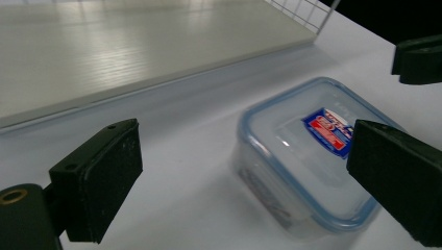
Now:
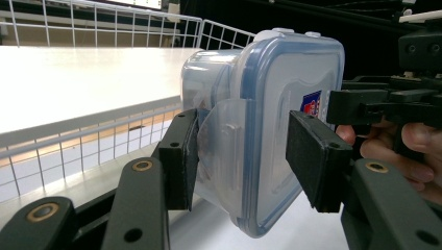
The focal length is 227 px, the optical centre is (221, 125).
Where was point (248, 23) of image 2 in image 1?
out of view
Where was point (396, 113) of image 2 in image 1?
out of view
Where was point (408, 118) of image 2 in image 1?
out of view
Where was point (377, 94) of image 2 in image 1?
moved
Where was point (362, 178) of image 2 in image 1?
on the gripper
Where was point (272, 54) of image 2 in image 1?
moved
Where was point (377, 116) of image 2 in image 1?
moved
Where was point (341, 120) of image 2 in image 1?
moved
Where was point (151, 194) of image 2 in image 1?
on the gripper
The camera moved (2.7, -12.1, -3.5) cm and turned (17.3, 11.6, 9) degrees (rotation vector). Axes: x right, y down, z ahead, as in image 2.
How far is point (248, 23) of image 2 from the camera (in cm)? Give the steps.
In image 1: out of view, so can't triangulate
Depth by eye ≈ 126.0 cm
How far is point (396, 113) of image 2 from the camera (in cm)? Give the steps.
In image 1: out of view, so can't triangulate
Depth by eye ≈ 15.4 cm
